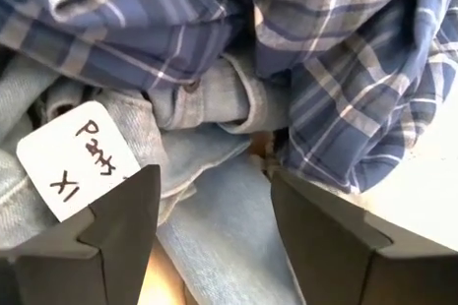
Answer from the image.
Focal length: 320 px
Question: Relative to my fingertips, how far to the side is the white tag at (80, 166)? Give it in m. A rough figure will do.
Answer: 0.05 m left

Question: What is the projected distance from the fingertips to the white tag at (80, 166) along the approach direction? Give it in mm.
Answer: about 13 mm

